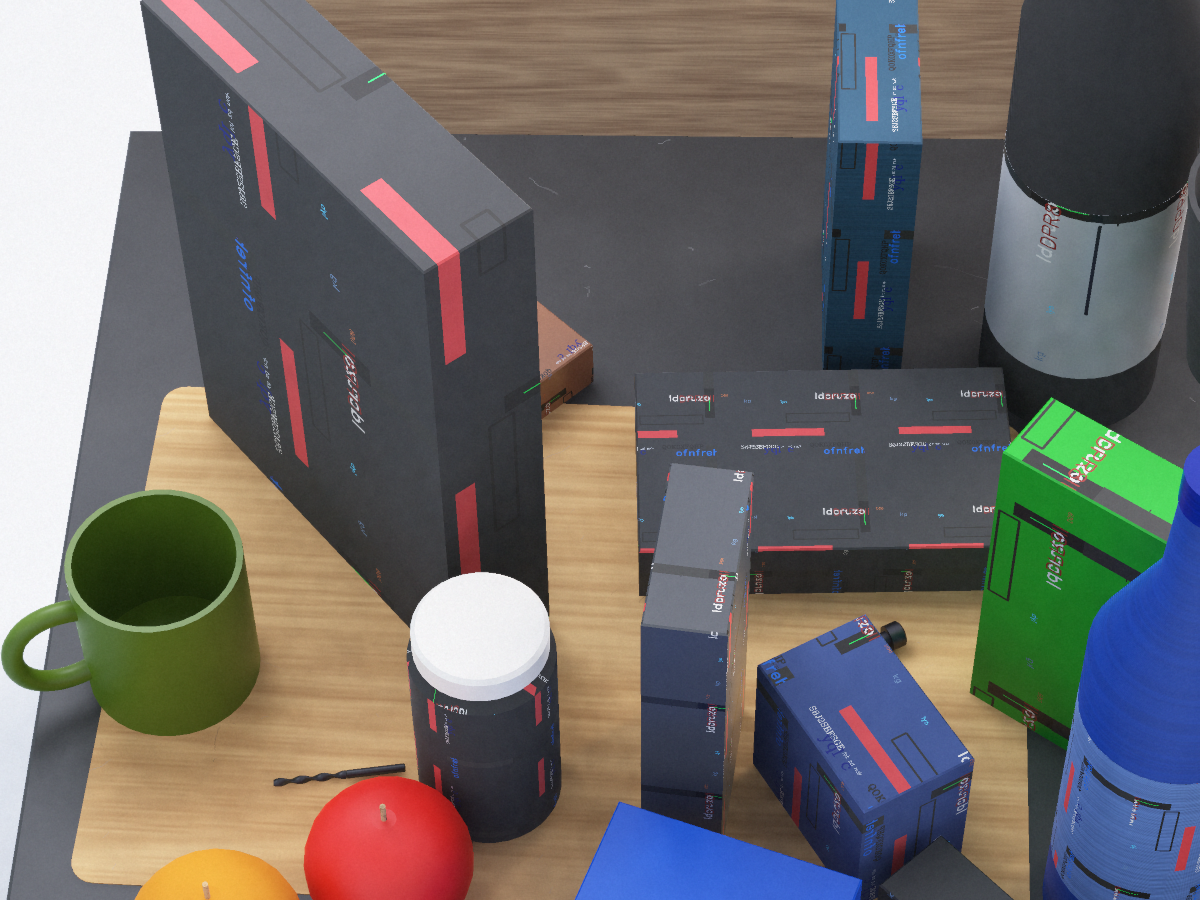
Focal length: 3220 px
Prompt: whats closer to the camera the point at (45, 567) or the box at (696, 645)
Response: the box at (696, 645)

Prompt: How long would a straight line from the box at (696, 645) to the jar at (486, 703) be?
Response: approximately 0.10 m

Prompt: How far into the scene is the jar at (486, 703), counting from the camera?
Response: approximately 1.35 m

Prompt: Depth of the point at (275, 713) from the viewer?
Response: approximately 1.48 m

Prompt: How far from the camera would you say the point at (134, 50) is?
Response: approximately 2.68 m

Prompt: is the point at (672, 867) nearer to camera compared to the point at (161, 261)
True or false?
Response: true

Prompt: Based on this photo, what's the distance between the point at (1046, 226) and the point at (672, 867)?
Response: approximately 0.35 m

